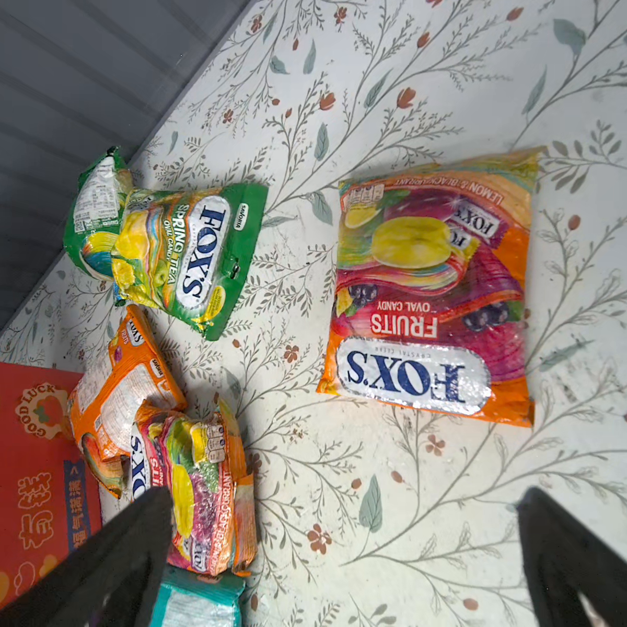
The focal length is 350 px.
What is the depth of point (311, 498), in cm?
26.0
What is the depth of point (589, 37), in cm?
20.7
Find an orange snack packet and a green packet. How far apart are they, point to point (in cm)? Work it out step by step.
Orange snack packet: pixel (131, 377), depth ≈ 34.6 cm
Green packet: pixel (183, 249), depth ≈ 31.2 cm
Offset in the image plane ≈ 13.1 cm
Depth offset = 34.6 - 31.2 = 3.4 cm
Distance = sqrt(offset in the image plane^2 + depth offset^2) = sqrt(13.1^2 + 3.4^2) = 13.5 cm
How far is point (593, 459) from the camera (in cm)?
17.9
